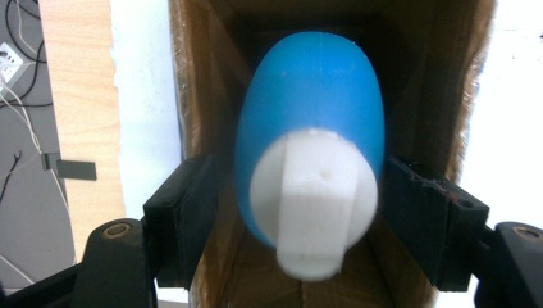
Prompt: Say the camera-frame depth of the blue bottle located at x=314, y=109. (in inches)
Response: 2.9

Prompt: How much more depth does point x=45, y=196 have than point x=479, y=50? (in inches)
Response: 38.4

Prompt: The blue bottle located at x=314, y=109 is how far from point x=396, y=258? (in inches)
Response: 3.3

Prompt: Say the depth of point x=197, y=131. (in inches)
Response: 3.6

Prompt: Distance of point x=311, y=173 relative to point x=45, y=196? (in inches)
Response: 53.0

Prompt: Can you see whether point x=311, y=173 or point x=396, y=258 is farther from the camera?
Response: point x=396, y=258

